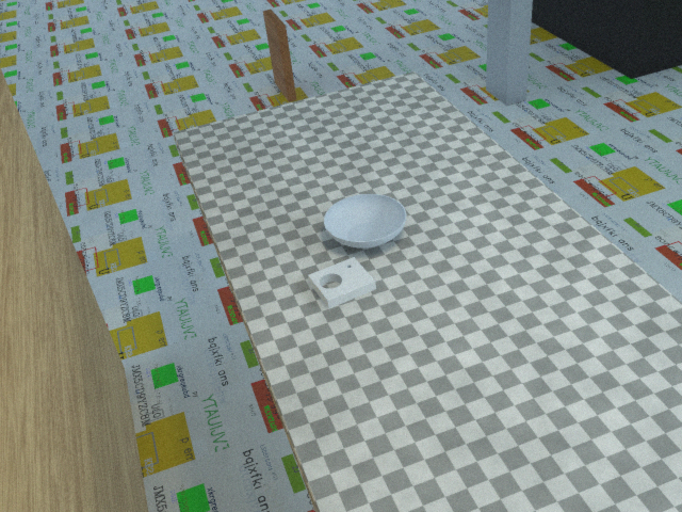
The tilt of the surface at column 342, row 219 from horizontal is 38°.
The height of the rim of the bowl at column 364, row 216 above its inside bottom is 34 millimeters.
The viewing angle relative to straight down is 52°.
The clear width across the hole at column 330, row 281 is 35 millimeters.
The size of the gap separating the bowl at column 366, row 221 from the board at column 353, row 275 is 17 millimeters.
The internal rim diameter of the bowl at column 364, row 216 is 129 millimeters.
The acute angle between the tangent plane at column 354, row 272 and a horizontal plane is 2°.
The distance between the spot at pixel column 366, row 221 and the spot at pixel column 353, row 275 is 155 millimeters.
